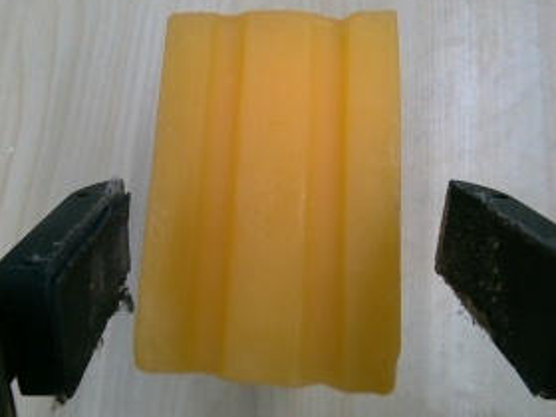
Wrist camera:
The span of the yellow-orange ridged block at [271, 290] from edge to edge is 6.8 cm.
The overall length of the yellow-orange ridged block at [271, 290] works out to 10.4 cm.
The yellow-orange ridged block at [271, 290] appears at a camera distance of 11.3 cm.
